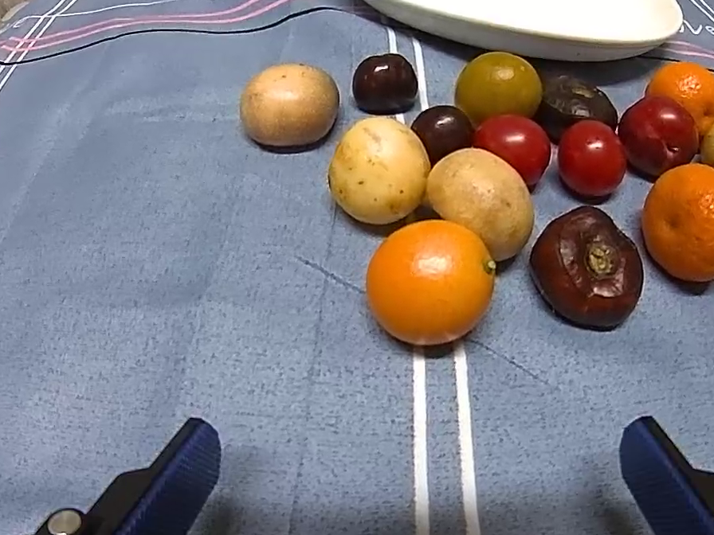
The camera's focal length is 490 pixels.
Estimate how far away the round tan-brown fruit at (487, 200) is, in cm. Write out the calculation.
True span ≈ 3.9 cm
Edges: (439, 162), (530, 235)
Apparent span = √((530 − 439)² + (235 − 162)²) = 117 px
Depth = focal length × true span / apparent span = 490 × 3.9 / 117 = 16.3 cm
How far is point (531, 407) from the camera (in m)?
0.145
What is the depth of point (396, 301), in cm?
13.7
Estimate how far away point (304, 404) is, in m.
0.142
